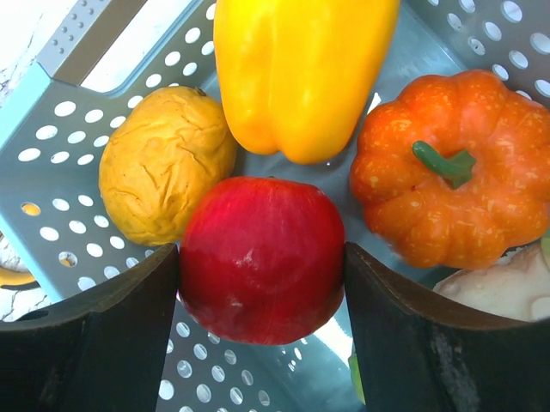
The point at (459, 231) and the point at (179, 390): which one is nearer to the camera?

point at (459, 231)

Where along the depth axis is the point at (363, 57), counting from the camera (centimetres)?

12.1

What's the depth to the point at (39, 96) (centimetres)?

13.2

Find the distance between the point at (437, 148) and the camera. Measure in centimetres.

12.2

